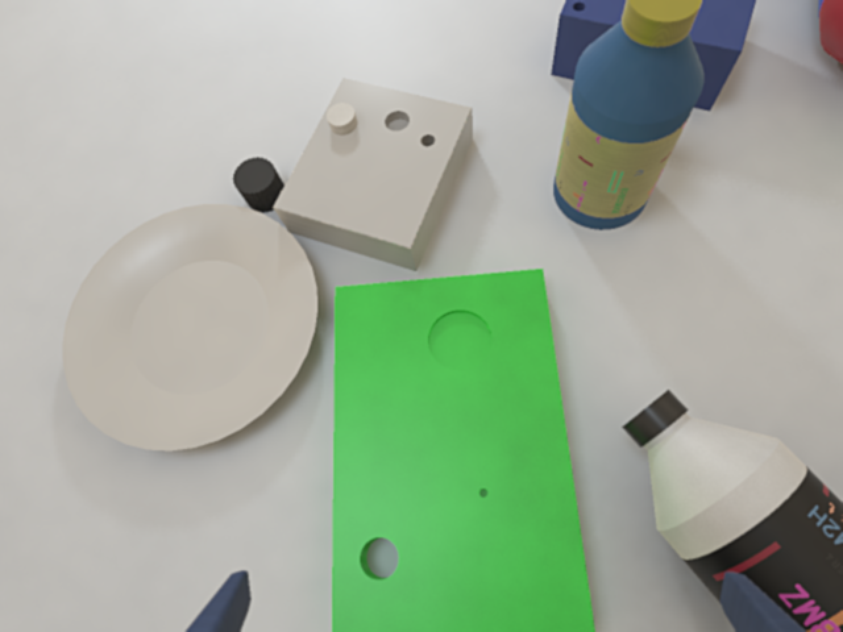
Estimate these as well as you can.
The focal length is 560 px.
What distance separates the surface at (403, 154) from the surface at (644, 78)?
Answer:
15 centimeters
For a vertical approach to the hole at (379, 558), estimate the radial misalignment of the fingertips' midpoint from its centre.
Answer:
5 centimeters
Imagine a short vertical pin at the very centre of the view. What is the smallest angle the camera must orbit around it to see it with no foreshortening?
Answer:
68 degrees
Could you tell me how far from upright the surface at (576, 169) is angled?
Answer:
0 degrees
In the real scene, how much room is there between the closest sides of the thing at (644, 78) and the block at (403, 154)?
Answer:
6 centimeters
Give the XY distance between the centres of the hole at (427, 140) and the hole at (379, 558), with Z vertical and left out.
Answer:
25 centimeters
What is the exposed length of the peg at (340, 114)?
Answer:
1 centimeter
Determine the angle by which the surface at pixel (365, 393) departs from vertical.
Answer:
90 degrees
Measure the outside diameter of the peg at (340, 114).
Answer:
2 centimeters
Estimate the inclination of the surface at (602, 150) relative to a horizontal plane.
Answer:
90 degrees
